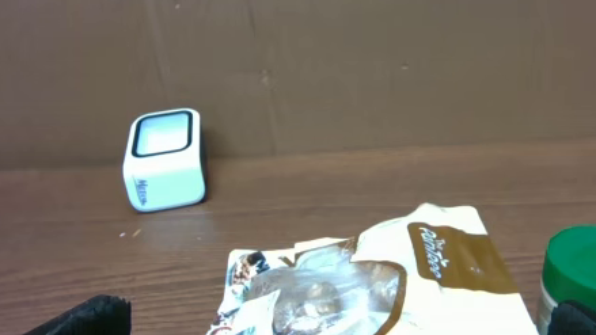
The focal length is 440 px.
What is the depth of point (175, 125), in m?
0.564
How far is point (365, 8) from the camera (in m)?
0.557
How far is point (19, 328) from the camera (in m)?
0.371
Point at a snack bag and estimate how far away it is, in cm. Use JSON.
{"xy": [402, 292], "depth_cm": 27.3}
